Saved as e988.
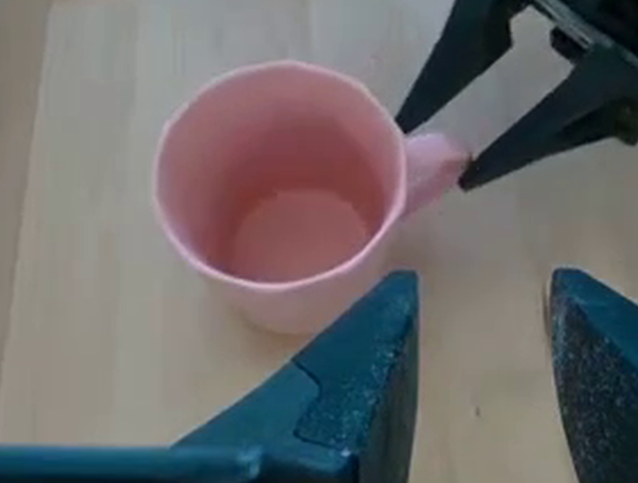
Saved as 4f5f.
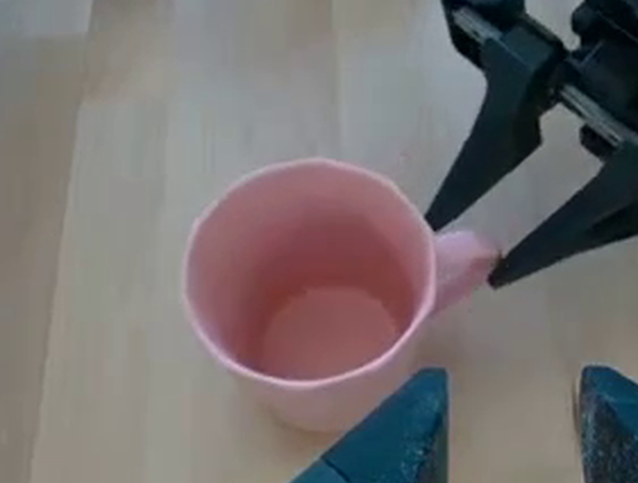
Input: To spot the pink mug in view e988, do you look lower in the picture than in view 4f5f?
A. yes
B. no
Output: B
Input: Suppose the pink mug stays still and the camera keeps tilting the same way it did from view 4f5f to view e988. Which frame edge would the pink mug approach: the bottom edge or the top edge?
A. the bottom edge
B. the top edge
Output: B
